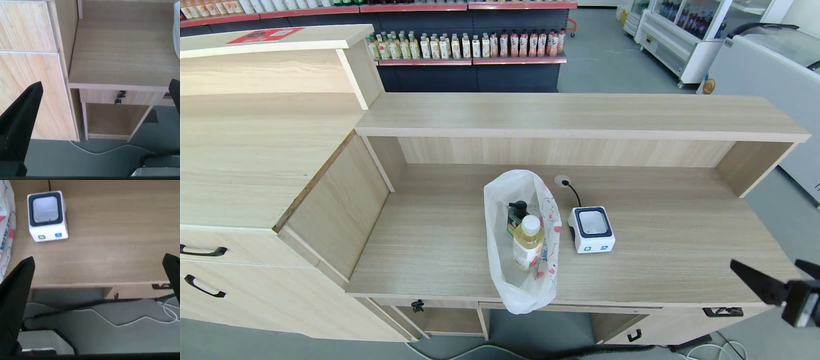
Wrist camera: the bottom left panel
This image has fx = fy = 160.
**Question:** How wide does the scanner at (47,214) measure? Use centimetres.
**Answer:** Something like 9.2 centimetres.

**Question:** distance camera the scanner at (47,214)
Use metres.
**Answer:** The depth is 0.410 metres.

